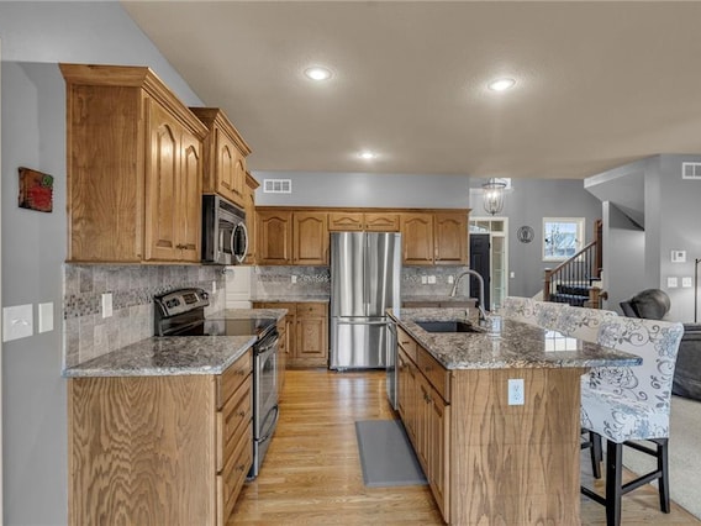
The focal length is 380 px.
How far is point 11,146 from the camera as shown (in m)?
1.44

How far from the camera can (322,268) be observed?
5616 millimetres

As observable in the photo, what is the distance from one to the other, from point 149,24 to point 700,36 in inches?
122

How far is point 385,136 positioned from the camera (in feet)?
12.9

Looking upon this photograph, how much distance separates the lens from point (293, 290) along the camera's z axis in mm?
5607

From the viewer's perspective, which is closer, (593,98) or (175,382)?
(175,382)

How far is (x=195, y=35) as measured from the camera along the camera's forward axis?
7.35 ft

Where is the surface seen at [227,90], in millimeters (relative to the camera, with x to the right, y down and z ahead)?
(-926, -1308, 2957)

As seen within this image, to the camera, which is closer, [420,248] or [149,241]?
[149,241]

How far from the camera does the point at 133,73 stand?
1.68 meters

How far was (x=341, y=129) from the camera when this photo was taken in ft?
12.3

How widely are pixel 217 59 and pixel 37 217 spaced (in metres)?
1.53

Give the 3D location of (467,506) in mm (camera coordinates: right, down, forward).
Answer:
(544, 1132, 1761)

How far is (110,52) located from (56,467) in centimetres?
192

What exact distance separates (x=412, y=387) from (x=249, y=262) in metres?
1.88

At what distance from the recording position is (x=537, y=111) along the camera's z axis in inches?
127

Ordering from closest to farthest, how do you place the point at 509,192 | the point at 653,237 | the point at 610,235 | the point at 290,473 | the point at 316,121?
the point at 290,473 → the point at 316,121 → the point at 653,237 → the point at 610,235 → the point at 509,192

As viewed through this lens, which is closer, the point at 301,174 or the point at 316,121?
the point at 316,121

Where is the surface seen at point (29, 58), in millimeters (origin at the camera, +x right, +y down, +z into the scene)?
(-1225, -781, 1521)

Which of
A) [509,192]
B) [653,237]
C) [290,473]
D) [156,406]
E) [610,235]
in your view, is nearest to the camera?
[156,406]

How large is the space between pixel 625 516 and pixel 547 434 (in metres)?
0.80

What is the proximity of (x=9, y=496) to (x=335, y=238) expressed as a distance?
12.1 ft

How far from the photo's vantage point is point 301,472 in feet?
8.24
